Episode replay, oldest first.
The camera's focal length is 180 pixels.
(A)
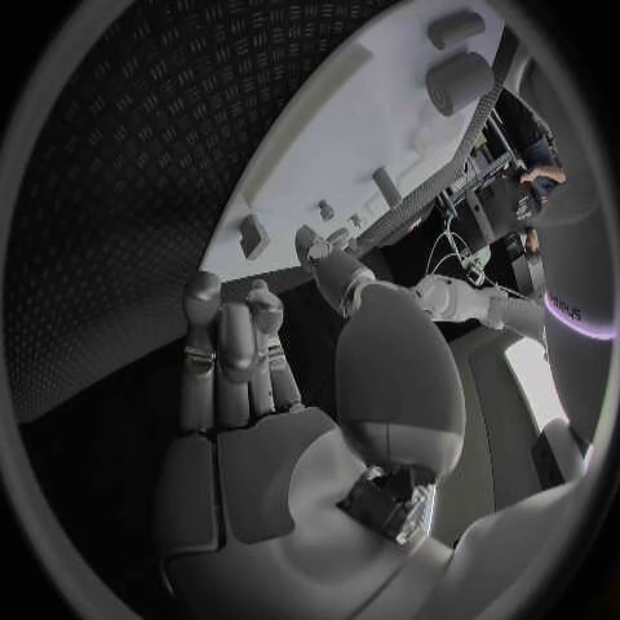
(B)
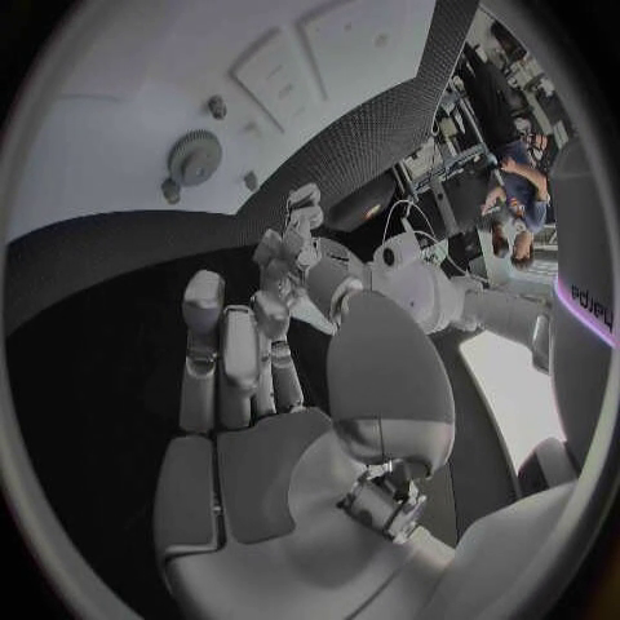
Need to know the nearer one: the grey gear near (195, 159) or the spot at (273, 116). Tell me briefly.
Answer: The grey gear near (195, 159).
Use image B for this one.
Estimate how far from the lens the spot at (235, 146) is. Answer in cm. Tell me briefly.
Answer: The spot at (235, 146) sits about 16.7 cm away.
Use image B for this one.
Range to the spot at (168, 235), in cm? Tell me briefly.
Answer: That's 22.6 cm.
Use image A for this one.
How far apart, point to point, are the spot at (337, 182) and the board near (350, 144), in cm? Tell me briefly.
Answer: Roughly 3.8 cm.
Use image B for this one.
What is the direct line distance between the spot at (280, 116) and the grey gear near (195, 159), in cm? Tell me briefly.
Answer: Around 10.6 cm, point to point.
